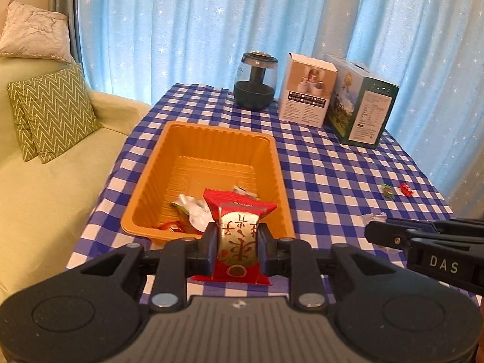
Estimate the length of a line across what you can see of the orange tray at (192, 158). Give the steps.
True size ≈ 22.6 cm
Opposite edges: (136, 185), (282, 176)
Size in pixels = sqrt((282 - 136)^2 + (185 - 176)^2) = 146 px
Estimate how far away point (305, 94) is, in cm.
67.2
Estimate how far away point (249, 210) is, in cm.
15.1
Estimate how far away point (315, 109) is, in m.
0.69
